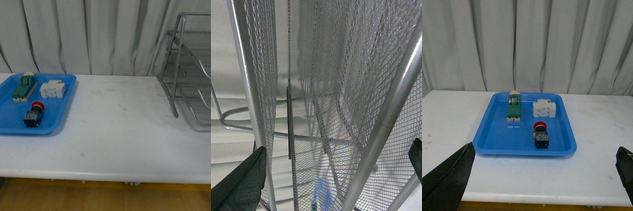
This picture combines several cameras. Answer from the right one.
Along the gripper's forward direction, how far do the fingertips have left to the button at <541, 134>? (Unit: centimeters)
approx. 28.9 centimeters

